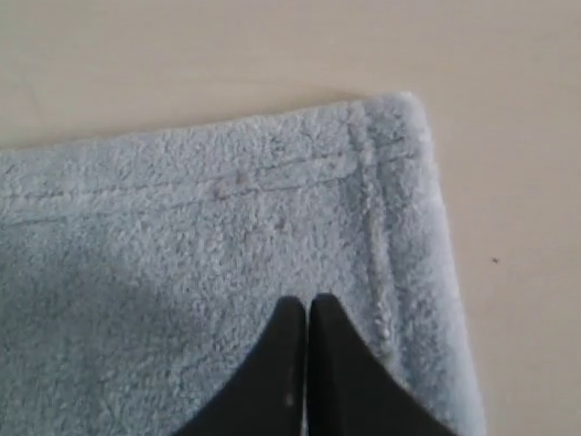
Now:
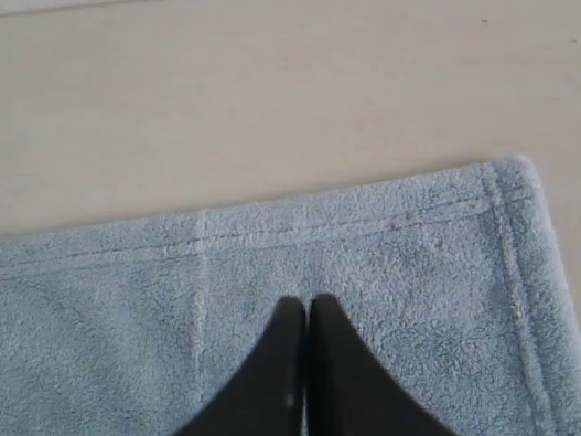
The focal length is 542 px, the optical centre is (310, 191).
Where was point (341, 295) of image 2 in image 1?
[126, 300]
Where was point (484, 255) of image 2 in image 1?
[343, 241]
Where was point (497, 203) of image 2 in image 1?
[367, 163]
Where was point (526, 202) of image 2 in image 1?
[407, 163]
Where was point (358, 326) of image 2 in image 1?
[147, 351]
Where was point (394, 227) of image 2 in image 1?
[217, 196]
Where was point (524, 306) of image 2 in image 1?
[394, 321]
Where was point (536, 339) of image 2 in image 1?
[409, 373]
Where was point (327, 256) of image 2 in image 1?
[114, 238]
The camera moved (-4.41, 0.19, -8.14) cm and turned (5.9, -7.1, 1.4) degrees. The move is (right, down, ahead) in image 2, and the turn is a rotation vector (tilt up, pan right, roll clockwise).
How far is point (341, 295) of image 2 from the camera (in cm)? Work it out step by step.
Match in image 1: (126, 300)
Lens distortion: small
With the camera's turn undone = (126, 300) rotated by (-5.9, 7.1, -1.4) degrees = (198, 359)
Disparity in x = 198 - 341 = -143 px
Pixels from centre = 198 - 310 = -112 px
Depth = (focal length · move right - pixels from centre · move ahead) / disparity = (542 · (-4.41) - (-112) · (-8.14)) / (-143) = (-2390.22 - 911.68) / (-143) = -3301.9 / (-143) = 23.1 cm
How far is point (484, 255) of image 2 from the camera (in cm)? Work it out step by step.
Match in image 1: (343, 241)
Lens distortion: small
With the camera's turn undone = (343, 241) rotated by (-5.9, 7.1, -1.4) degrees = (414, 298)
Disparity in x = 414 - 484 = -70 px
Pixels from centre = 414 - 310 = 104 px
Depth = (focal length · move right - pixels from centre · move ahead) / disparity = (542 · (-4.41) - 104 · (-8.14)) / (-70) = (-2390.22 - (-846.56)) / (-70) = -1543.66 / (-70) = 22.1 cm
